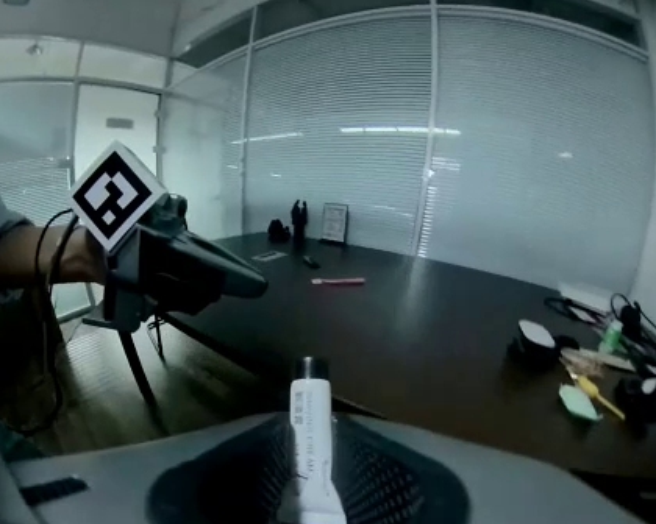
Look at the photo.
measured distance the point at (x=444, y=339) to the white tube at (x=317, y=481) (cm) ... 46.3
the white tube at (x=317, y=481) range from camera (cm) ... 7.7
the point at (x=392, y=195) distance from the point at (x=492, y=421) (cm) ... 124.8
Euclidean distance the point at (x=136, y=390) to the point at (x=181, y=153) (cm) ... 218.8
the point at (x=286, y=364) to the point at (x=291, y=459) depth separation (cm) ... 26.3
depth at the point at (x=136, y=390) (cm) ... 93.8
the point at (x=392, y=195) camera depth (cm) ... 133.5
estimated depth of the point at (x=181, y=153) (cm) ... 208.3
